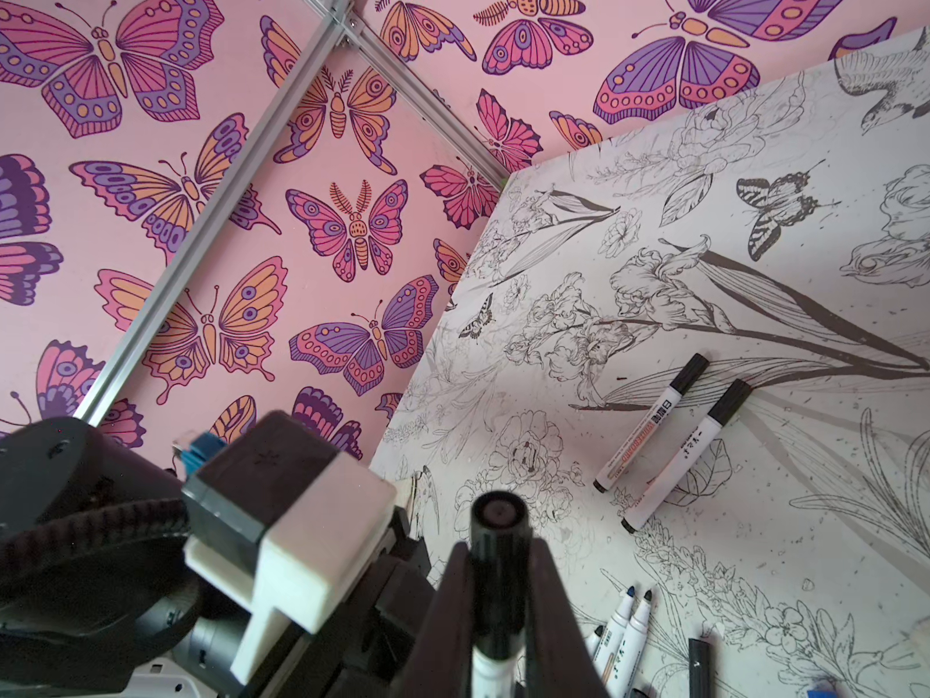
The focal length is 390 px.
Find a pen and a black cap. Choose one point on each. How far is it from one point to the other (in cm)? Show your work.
Pen: pixel (640, 512), depth: about 30.3 cm
Black cap: pixel (737, 391), depth: about 29.1 cm
Gap in the image plane: about 11.2 cm
Depth gap = 30.3 - 29.1 = 1.2 cm
Distance = sqrt(gap in the image plane^2 + depth gap^2) = sqrt(11.2^2 + 1.2^2) = 11.3 cm
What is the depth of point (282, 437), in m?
0.111
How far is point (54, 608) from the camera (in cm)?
12.8
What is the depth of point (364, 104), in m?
0.699
